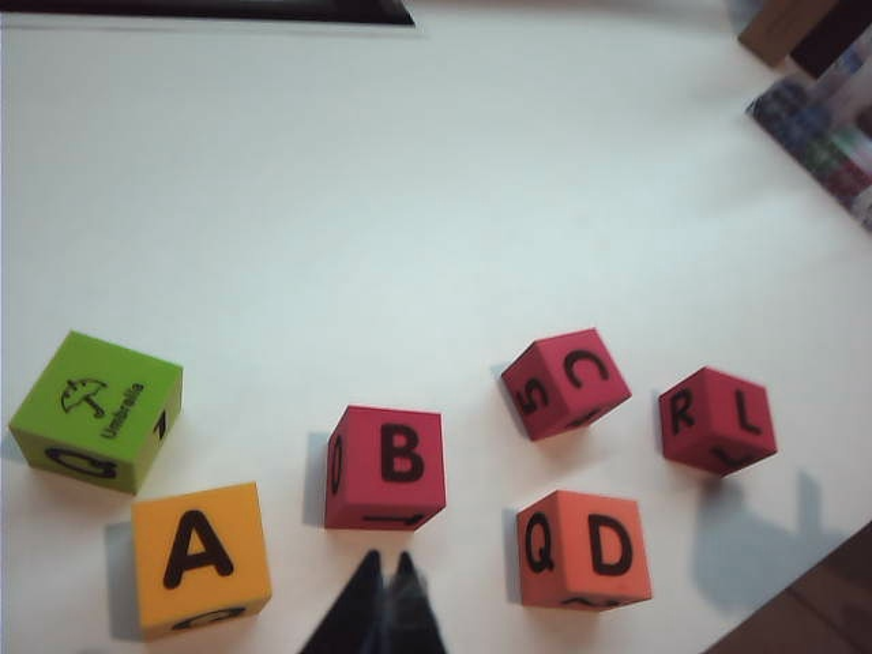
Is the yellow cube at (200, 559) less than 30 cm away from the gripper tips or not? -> yes
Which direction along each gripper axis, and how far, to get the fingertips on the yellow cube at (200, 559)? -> left: 9.3 cm / down: 12.7 cm / forward: 11.2 cm
